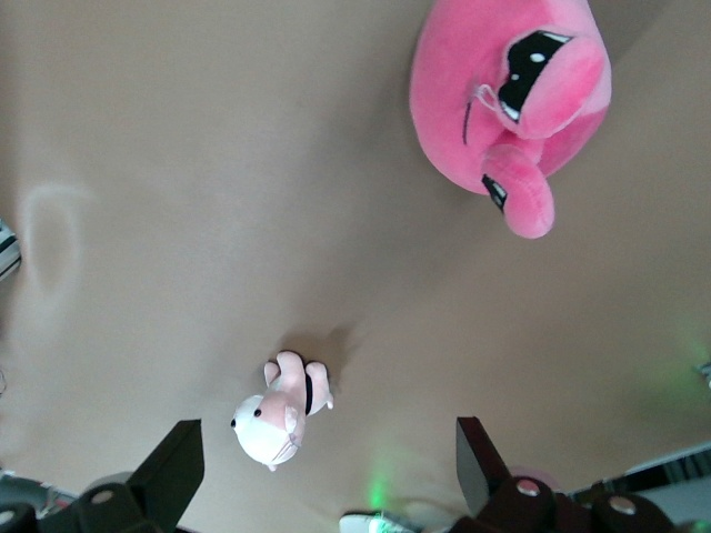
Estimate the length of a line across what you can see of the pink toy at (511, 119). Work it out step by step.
Real size ≈ 14.3 cm
Edges: (413, 119), (602, 119)
Size in the image = 602 - 413 = 189 px
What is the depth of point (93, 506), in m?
0.10
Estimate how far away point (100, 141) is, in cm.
51.8
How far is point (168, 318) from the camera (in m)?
0.73
